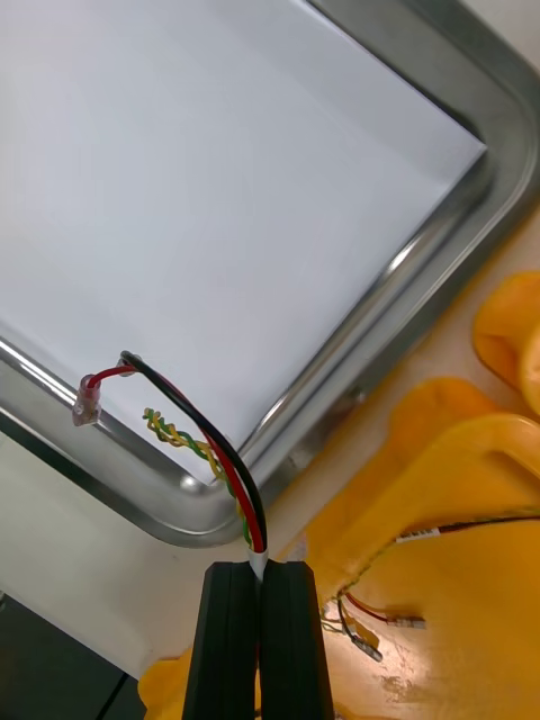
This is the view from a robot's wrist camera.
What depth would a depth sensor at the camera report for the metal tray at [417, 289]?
189mm
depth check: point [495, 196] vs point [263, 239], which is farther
point [263, 239]
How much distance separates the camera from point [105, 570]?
277mm
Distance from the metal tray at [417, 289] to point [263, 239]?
74mm
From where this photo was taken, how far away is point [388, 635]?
265mm
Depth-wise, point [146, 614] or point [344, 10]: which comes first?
point [344, 10]
